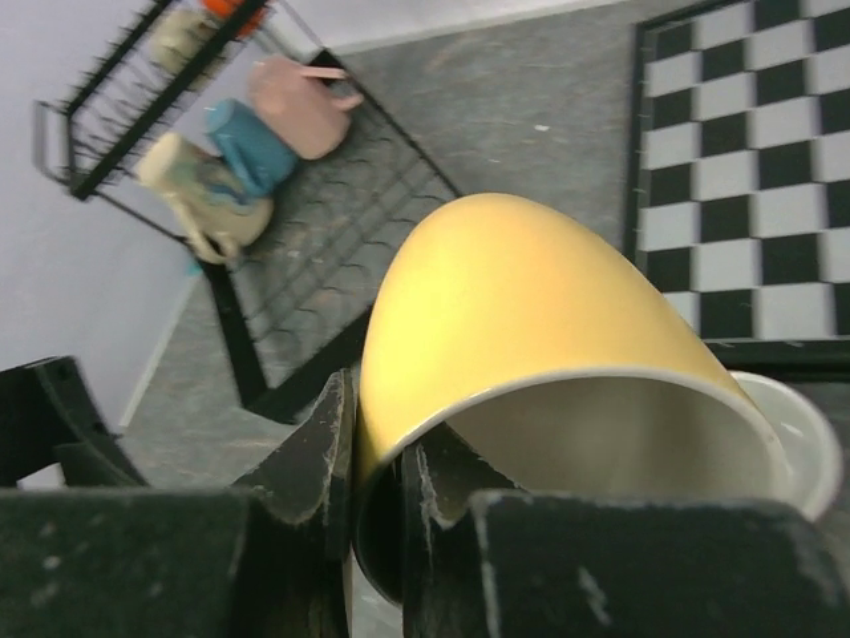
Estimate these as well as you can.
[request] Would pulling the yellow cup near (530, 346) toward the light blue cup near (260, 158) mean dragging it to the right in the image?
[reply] no
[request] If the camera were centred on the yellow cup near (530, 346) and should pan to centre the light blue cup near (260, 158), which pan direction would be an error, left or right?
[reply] right
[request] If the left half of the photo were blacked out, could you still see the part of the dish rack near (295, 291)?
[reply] no
